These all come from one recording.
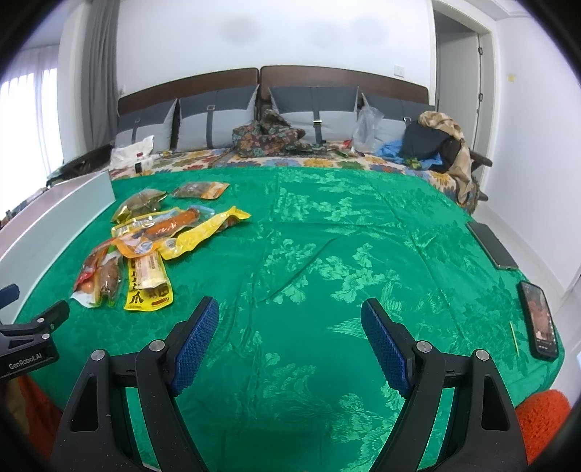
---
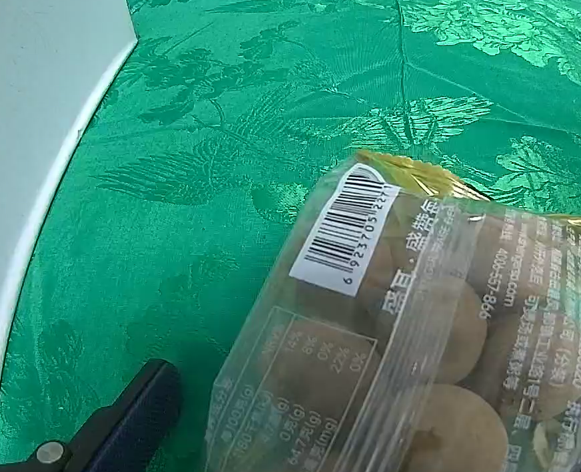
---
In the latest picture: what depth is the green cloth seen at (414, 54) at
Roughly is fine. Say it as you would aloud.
twenty-one centimetres
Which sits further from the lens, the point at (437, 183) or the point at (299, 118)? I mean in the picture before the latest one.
the point at (299, 118)
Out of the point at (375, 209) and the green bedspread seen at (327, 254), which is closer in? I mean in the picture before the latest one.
the green bedspread seen at (327, 254)
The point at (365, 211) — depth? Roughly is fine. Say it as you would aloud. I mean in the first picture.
forty-two centimetres
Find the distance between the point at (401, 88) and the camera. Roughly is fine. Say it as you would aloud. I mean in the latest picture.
nineteen centimetres
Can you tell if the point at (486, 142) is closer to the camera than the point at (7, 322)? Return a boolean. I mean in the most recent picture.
false
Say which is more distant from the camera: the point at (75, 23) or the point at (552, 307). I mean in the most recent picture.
the point at (75, 23)
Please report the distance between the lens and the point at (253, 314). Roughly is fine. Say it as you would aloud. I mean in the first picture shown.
twenty-three centimetres
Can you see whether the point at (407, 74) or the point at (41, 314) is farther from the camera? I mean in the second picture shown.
the point at (407, 74)
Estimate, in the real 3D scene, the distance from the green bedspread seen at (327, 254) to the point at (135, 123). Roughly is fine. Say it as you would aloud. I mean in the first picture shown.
one hundred seventy-two centimetres
